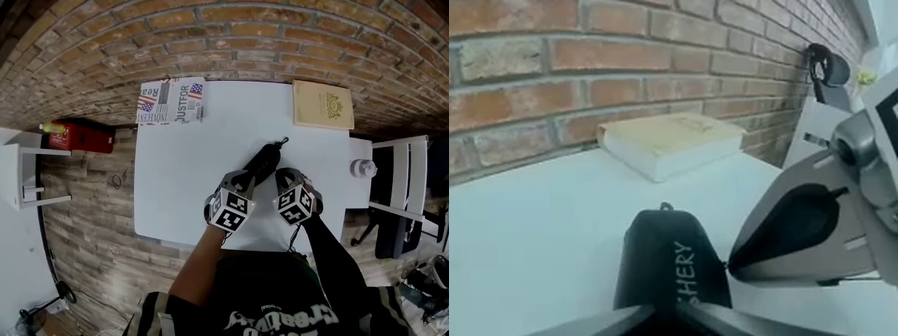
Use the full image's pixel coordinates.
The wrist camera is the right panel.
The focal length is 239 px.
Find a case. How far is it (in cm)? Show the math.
Position in the image: (674, 260)
Endpoints: (621, 256), (717, 256)
Apparent size = 717 - 621 = 96 px
Real size ≈ 6.2 cm
Distance from the camera = focal length · real size / apparent size = 239 · 6.2 / 96 = 15.4 cm
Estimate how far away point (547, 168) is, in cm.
34.5
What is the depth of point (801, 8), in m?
0.660
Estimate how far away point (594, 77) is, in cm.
35.7
